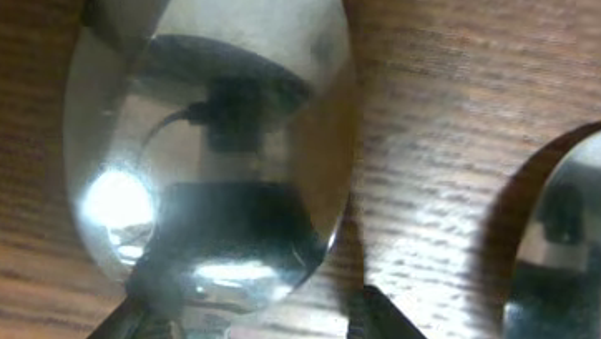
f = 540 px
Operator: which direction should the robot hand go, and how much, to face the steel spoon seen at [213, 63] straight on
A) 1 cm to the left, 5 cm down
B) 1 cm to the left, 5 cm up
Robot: B) 1 cm to the left, 5 cm up
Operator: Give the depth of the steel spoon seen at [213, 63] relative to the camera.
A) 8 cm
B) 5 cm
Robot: A) 8 cm
